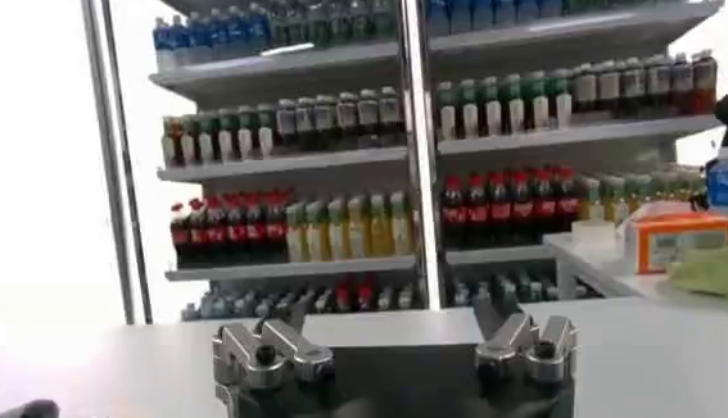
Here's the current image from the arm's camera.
How far into the scene is the point at x=564, y=198, counting from the camera?
Answer: ~1.32 metres.
closer to camera: the point at x=325, y=48 or the point at x=141, y=100?
Answer: The point at x=325, y=48.
Distance from the point at x=114, y=159 to the point at x=325, y=48?
Answer: ~1.40 metres.
